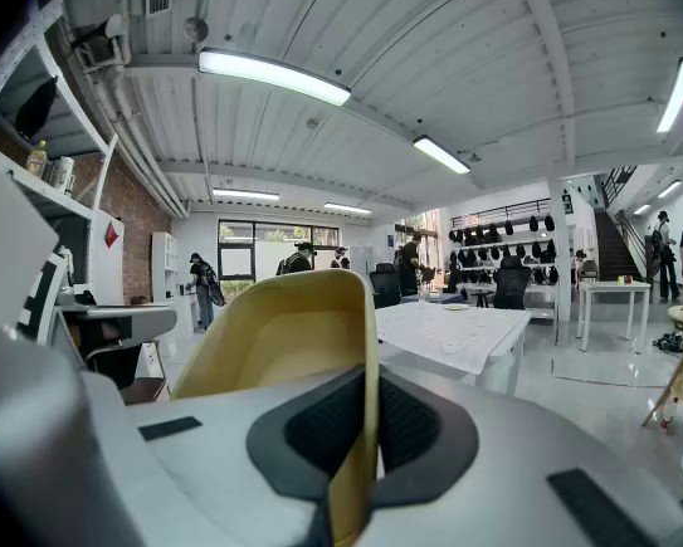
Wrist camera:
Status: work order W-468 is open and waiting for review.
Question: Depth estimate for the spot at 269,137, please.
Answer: ~7.5 ft

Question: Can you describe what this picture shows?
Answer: A wide-angle view from a gripper shows a yellow, chair-like shell up close in a bright white workshop, with tables, shelves of dark items, stairs and several people in the background.

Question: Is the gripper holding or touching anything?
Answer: It seems to be touching a yellow, chair-like shell, whose edge sits between its two dark fingers.

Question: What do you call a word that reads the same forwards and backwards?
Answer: A word that reads the same in both directions is called a palindrome.

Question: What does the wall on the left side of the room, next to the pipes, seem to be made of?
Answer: Reddish-brown brick

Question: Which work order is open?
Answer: W-468

